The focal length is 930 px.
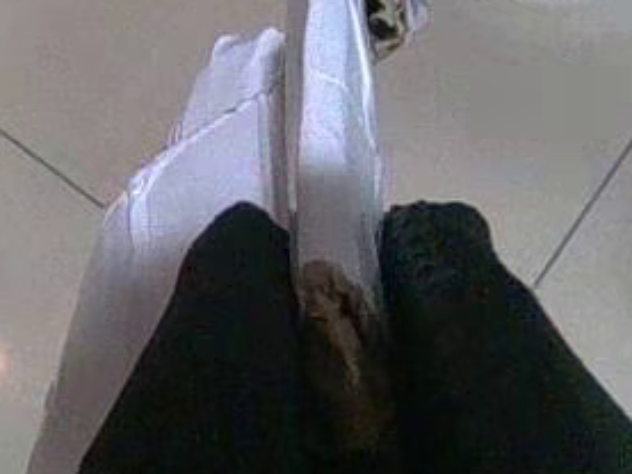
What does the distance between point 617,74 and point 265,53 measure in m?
0.64

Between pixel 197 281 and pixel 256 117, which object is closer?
pixel 197 281

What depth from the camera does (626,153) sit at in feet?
2.33

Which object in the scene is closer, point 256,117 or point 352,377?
point 352,377

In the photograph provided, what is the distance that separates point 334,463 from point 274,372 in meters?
0.01

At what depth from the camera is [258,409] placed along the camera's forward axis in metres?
0.07

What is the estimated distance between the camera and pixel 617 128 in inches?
28.15

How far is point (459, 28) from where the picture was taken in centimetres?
75.5

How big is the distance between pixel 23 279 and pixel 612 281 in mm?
464

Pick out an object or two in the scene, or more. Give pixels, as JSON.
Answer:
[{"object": "flat white paper wrapper", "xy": [274, 142]}]

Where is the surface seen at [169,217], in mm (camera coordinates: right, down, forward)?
(-20, -3, 127)

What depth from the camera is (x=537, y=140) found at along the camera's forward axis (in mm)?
723

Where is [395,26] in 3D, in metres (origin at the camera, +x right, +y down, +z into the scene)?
(0.011, -0.031, 0.133)

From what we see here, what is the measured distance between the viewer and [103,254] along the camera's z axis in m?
0.14

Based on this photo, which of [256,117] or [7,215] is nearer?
[256,117]

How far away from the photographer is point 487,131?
0.73 meters

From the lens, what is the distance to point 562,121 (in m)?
0.72

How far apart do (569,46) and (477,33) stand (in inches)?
2.81
